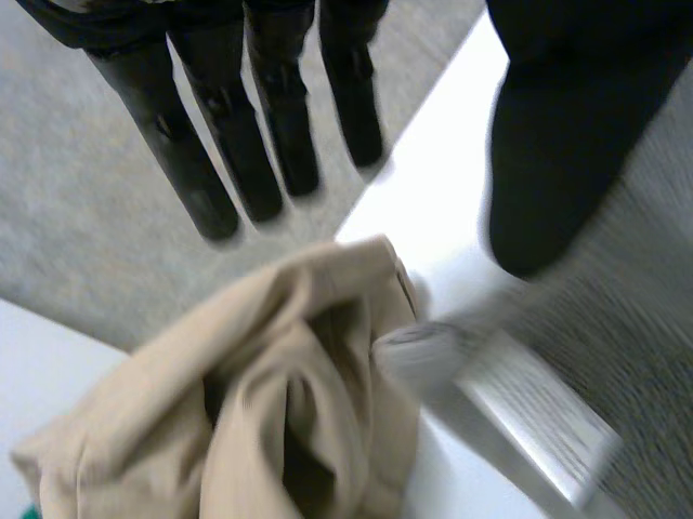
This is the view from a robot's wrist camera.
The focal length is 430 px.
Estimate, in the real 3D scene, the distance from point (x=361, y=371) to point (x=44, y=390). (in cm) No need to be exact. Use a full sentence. Point (x=361, y=371) and point (x=44, y=390) are 44 centimeters apart.
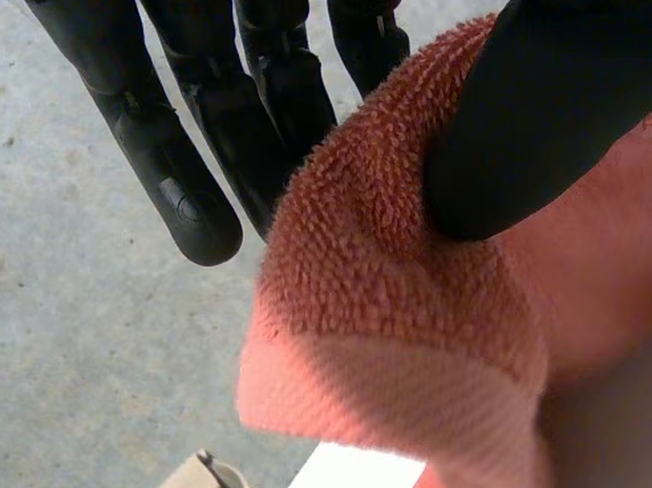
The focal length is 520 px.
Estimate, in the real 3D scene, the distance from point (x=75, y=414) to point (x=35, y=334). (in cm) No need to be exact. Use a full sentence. Point (x=75, y=414) and point (x=35, y=334) are 10 centimeters apart.
